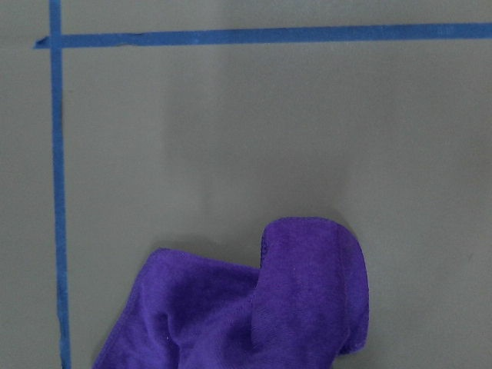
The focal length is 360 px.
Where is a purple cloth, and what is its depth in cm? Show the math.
Pixel: (198, 313)
Edges: (131, 293), (367, 293)
Size in the image = 367 - 131 = 236 px
True size ≈ 17.6 cm
Distance = focal length · true size / size in the image = 360 · 17.6 / 236 = 26.8 cm
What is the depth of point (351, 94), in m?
0.243
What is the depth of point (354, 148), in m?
0.247
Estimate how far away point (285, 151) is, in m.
0.254
